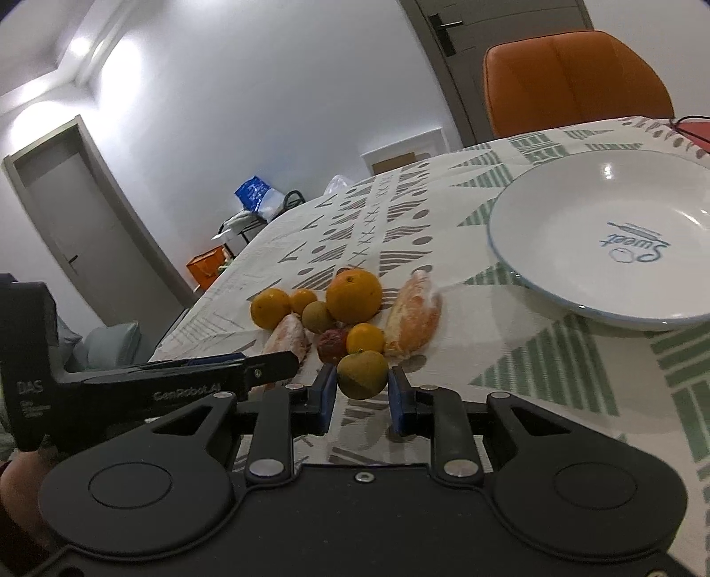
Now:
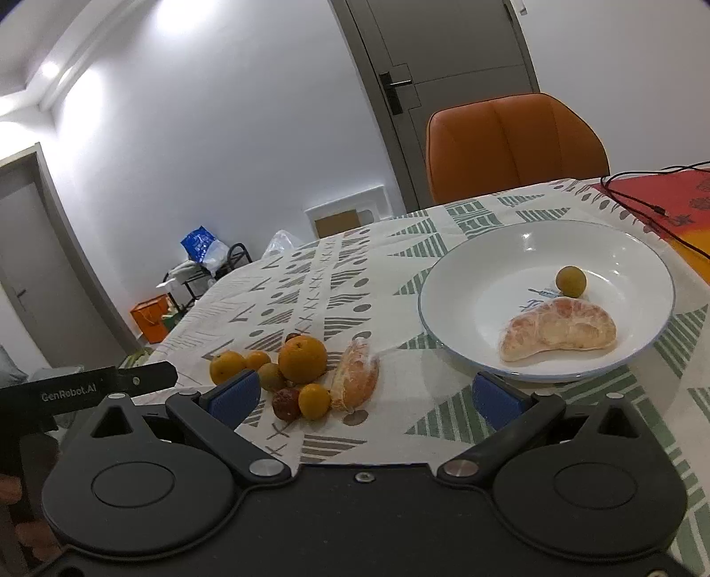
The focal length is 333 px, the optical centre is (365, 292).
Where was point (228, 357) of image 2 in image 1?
[271, 295]
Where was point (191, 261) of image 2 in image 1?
[246, 211]
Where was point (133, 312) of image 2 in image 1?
[190, 265]
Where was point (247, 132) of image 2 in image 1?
[296, 80]
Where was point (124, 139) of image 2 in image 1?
[167, 99]
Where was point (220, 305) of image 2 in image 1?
[270, 246]
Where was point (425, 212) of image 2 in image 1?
[487, 145]
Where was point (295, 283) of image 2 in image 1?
[349, 219]
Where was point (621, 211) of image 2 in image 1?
[697, 150]
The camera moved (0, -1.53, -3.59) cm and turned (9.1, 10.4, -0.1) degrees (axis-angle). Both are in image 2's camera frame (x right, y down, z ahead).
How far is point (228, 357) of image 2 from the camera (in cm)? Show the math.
Same point in image 1: (271, 295)
Lens distortion: too large to triangulate
Depth: about 29.8 cm
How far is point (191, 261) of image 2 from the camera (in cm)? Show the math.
Same point in image 1: (246, 211)
Lens distortion: too large to triangulate
Depth: about 189.5 cm
